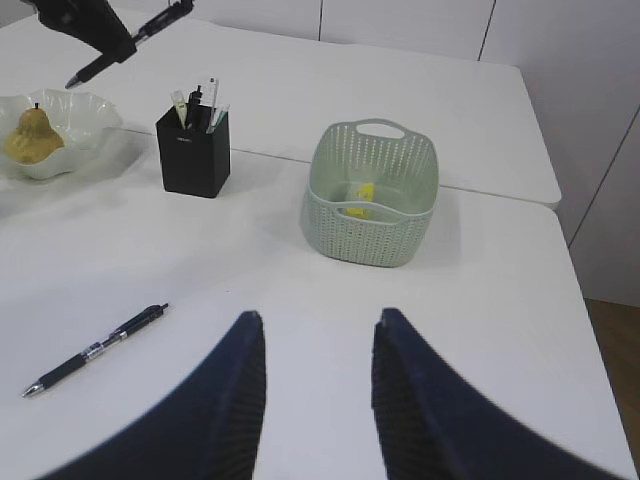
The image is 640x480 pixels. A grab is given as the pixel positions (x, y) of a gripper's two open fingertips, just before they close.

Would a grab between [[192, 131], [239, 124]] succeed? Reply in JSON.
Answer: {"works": true}

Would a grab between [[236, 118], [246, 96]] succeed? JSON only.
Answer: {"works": false, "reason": "misses"}

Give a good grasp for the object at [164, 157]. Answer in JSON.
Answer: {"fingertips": [[170, 101], [231, 111]]}

